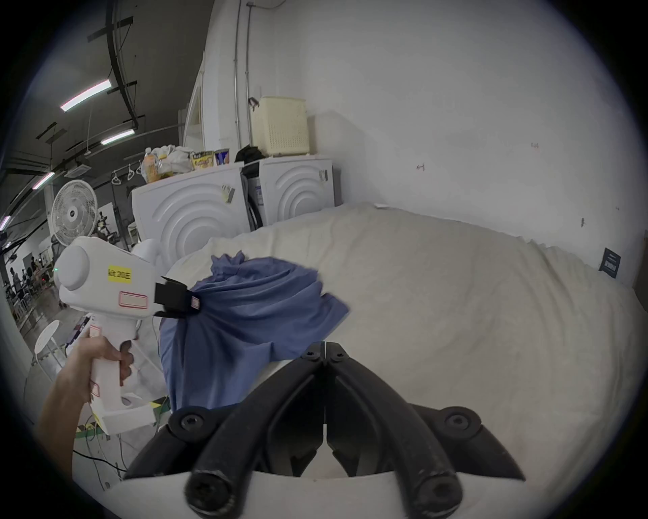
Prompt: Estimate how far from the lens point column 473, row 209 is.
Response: approx. 0.776 meters

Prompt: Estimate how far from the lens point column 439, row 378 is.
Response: approx. 0.188 meters

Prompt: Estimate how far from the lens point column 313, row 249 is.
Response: approx. 0.576 meters

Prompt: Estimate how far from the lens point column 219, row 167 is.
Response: approx. 0.760 meters

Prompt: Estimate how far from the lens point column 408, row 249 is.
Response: approx. 0.524 meters

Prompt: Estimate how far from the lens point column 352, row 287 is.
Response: approx. 0.388 meters

